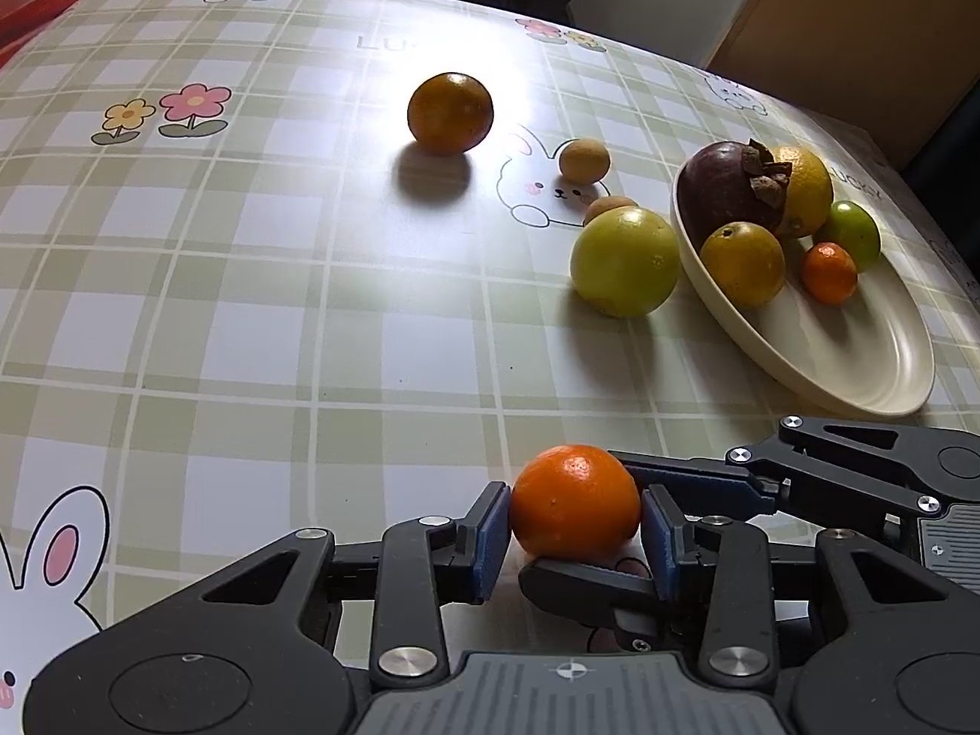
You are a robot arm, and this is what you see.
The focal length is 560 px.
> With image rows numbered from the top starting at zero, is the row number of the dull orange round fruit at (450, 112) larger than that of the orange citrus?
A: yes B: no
B
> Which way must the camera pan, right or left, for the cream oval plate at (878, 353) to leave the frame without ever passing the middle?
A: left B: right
A
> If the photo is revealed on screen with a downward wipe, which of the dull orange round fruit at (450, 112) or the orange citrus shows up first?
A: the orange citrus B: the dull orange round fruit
B
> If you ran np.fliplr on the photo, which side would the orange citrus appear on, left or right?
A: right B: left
B
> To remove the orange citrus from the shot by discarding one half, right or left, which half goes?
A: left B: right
B
